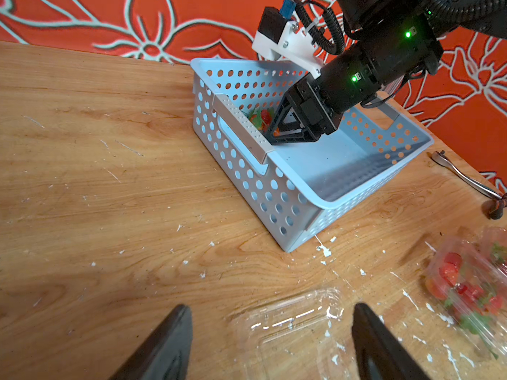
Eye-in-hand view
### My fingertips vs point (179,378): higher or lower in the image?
The fingertips are higher in the image.

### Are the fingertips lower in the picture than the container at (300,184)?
Yes.

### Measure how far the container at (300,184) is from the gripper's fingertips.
Distance is 0.104 meters.

